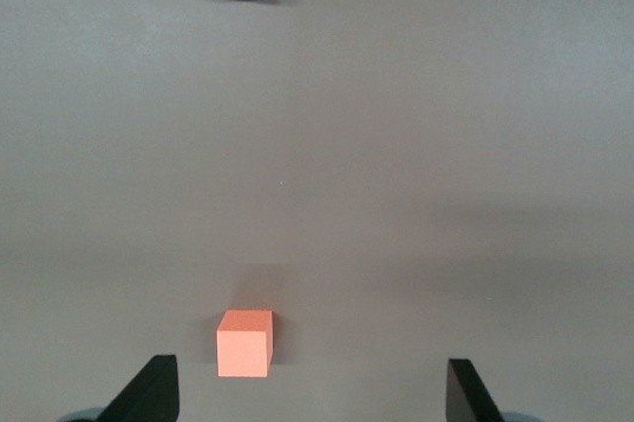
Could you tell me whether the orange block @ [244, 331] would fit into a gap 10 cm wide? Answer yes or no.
yes

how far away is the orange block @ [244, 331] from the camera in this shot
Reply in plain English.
Its depth is about 55.8 cm.

